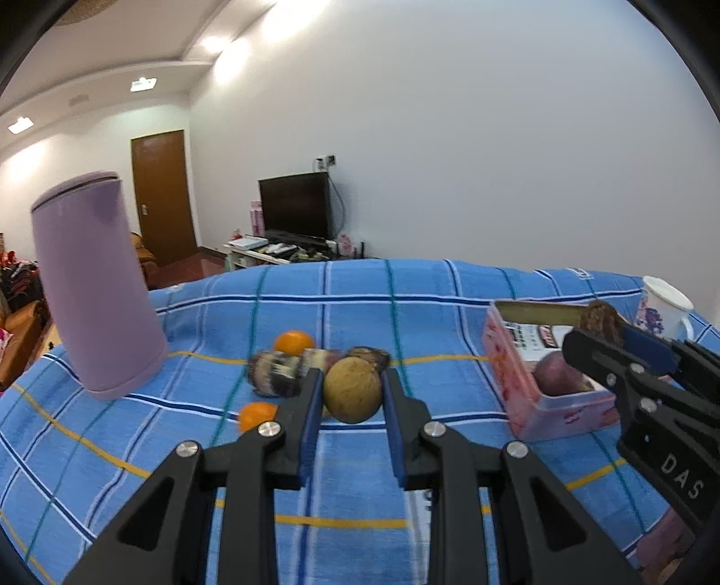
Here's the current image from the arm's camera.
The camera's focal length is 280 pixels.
Looking at pixel (x=275, y=261) and pixel (x=433, y=467), the camera sits closer to pixel (x=433, y=467).
In camera coordinates, pixel (x=381, y=192) has a depth of 149 centimeters.
The distance between the camera and pixel (x=423, y=531) comes out to 12 centimeters.
The distance between the lens and pixel (x=425, y=86) is 104 centimeters.
